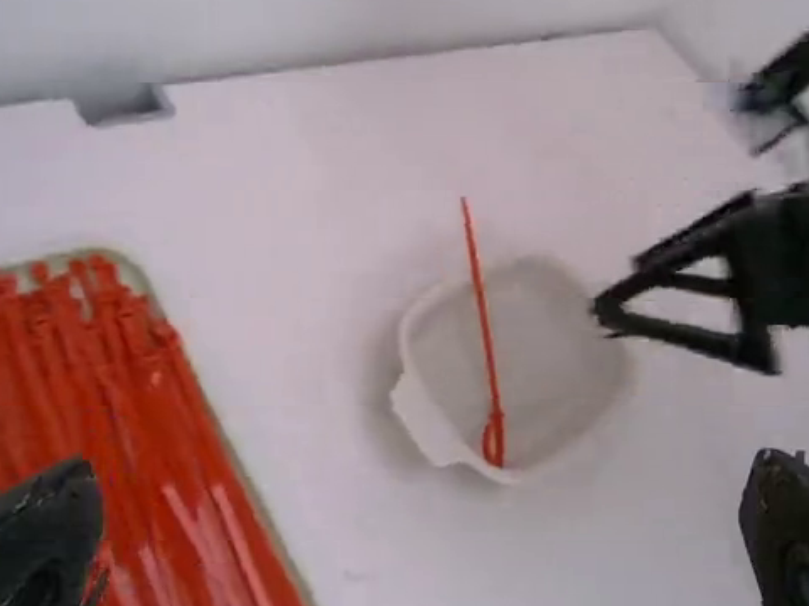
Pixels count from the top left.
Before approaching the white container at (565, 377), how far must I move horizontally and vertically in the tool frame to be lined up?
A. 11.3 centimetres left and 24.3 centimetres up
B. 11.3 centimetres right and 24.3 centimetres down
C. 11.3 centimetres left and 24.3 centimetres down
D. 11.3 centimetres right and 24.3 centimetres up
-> B
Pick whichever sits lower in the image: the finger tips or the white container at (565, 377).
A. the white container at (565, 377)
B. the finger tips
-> B
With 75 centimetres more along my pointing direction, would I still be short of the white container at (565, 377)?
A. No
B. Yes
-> A
